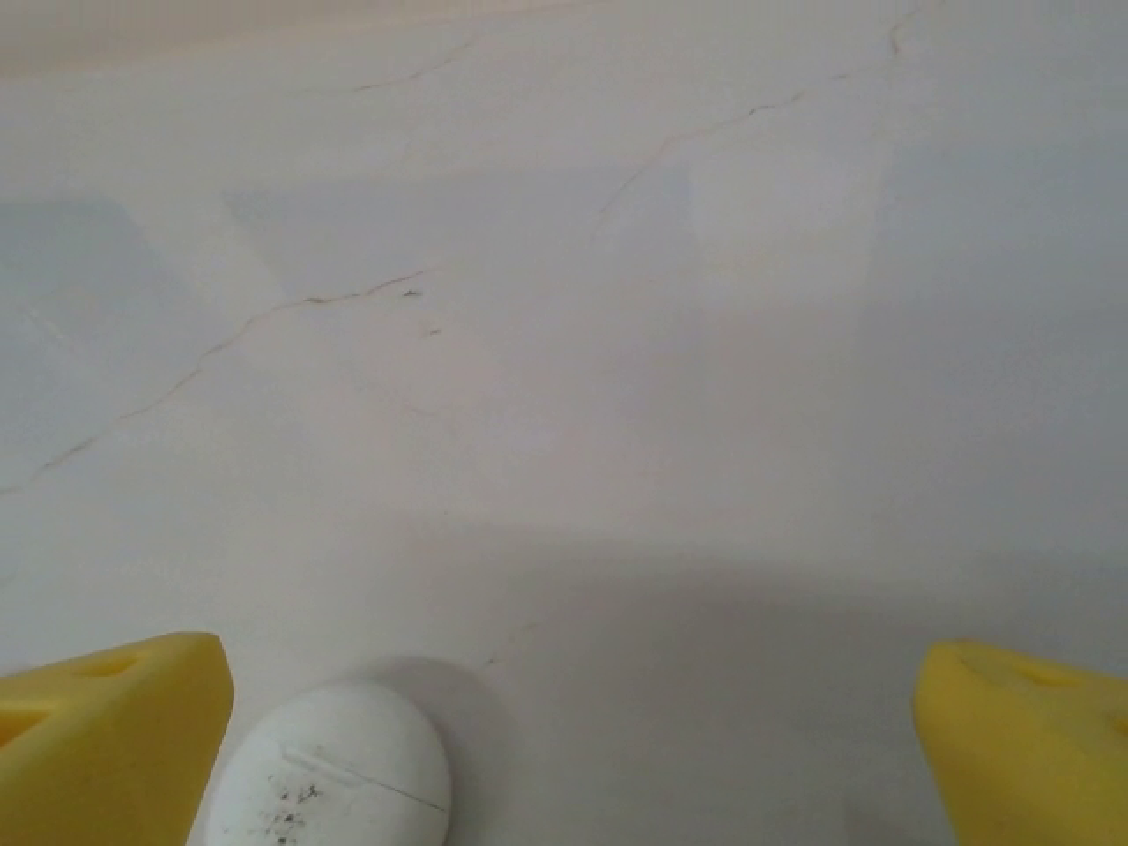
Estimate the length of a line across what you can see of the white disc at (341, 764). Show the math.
True size ~ 4.6 cm
Edges: (228, 764), (446, 764)
Size in pixels = 446 - 228 = 218 px
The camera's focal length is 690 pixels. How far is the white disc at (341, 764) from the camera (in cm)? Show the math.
Distance = focal length * true size / size in pixels = 690 * 4.6 / 218 = 14.6 cm
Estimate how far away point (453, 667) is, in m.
0.164
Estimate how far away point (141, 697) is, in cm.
7.7
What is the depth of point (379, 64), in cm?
38.6
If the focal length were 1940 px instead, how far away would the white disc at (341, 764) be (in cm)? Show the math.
Distance = focal length * true size / size in pixels = 1940 * 4.6 / 218 = 40.9 cm
